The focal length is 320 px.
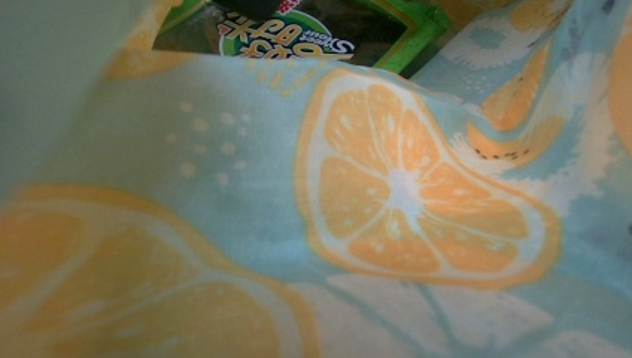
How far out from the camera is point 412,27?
0.156 meters

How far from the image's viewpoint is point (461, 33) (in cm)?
15.7

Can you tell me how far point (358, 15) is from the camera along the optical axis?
0.156m

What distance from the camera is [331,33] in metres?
0.148

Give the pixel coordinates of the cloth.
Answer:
(358, 224)

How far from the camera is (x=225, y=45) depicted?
5.35 inches

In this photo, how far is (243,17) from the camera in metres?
0.145

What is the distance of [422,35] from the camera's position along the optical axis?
0.507 ft

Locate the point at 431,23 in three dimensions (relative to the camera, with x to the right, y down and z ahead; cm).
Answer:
(5.7, -7.7, 16.0)

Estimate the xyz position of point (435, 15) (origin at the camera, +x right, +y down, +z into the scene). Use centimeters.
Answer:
(6.0, -8.3, 16.2)

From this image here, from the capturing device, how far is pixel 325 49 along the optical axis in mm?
142
